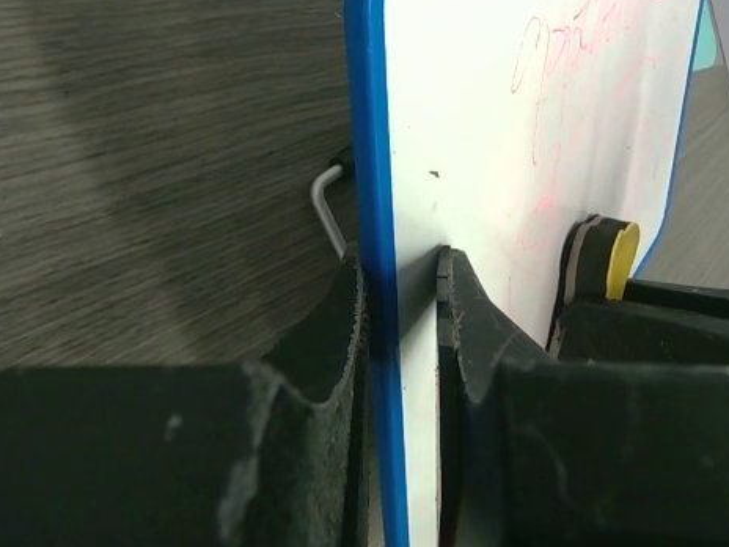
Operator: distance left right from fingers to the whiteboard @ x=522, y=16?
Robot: 28 millimetres right
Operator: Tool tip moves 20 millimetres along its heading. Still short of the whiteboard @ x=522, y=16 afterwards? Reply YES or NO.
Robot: YES
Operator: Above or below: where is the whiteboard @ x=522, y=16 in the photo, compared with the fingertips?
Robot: above
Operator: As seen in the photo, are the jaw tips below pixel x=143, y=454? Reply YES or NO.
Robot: NO
